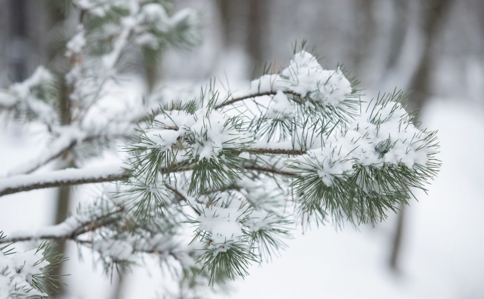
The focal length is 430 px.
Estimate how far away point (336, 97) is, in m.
0.60
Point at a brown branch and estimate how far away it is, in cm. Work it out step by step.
Pixel: (253, 96)
Edge pixels: (214, 106), (299, 94)
Size in the image = sqrt((299 - 214)^2 + (106 - 94)^2) = 86 px
Real size ≈ 12.1 cm
Distance from the camera = focal length * real size / size in the image = 430 * 12.1 / 86 = 60.5 cm
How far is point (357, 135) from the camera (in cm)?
53.1
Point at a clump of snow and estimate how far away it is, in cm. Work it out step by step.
Pixel: (370, 143)
Edge pixels: (291, 160), (429, 133)
Size in the image = sqrt((429 - 291)^2 + (160 - 133)^2) = 141 px
Real size ≈ 17.1 cm
Distance from the camera = focal length * real size / size in the image = 430 * 17.1 / 141 = 52.1 cm
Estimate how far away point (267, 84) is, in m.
0.61
